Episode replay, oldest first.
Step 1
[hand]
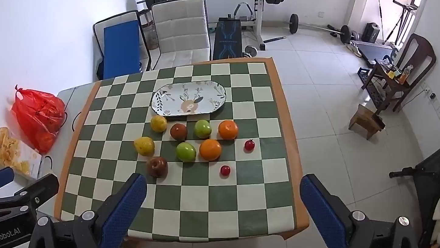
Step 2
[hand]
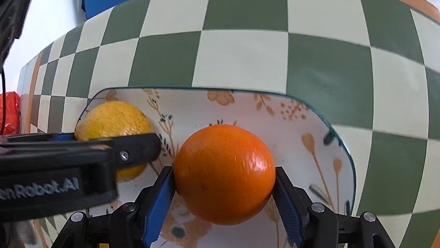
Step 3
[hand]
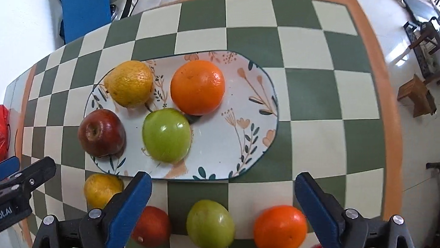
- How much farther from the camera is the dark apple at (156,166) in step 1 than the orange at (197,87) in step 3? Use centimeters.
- 30.6 centimetres.
